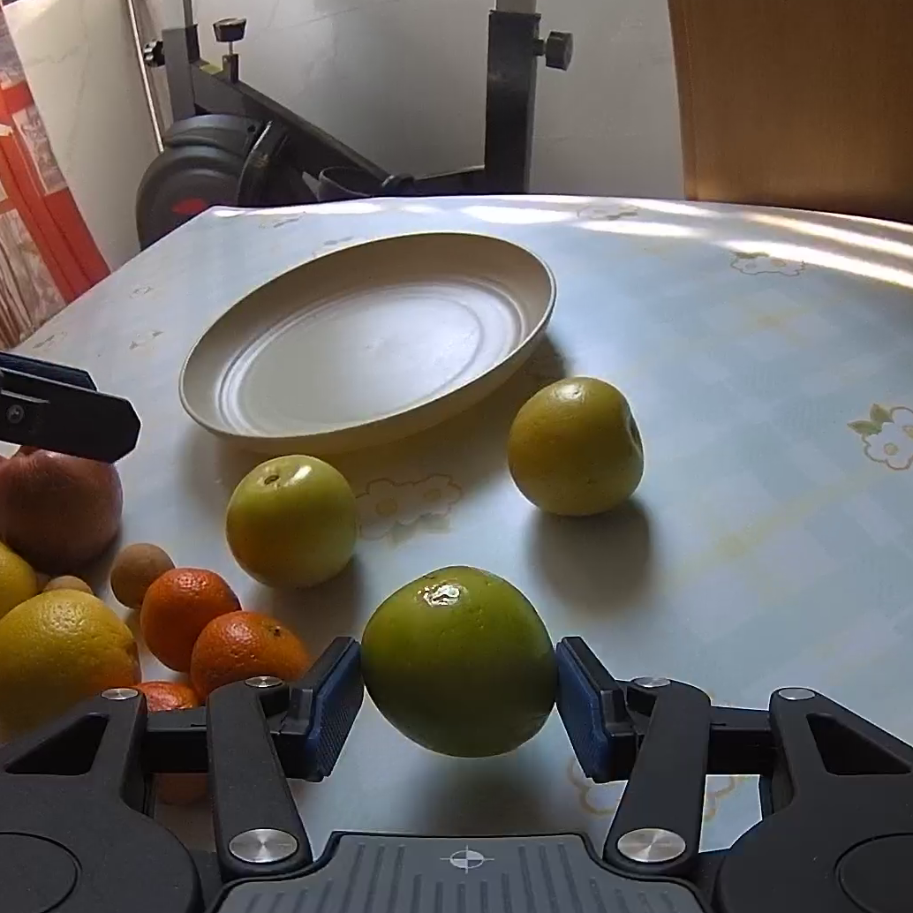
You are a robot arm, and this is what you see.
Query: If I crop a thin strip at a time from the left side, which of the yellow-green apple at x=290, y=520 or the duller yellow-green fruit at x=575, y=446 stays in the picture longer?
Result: The duller yellow-green fruit.
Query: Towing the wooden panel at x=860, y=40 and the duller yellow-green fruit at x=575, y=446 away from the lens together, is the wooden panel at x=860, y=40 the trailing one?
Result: No.
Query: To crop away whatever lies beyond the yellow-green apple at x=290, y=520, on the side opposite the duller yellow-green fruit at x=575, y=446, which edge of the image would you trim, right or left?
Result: Left.
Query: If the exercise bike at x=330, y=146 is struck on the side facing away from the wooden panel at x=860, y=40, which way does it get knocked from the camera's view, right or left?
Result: Right.
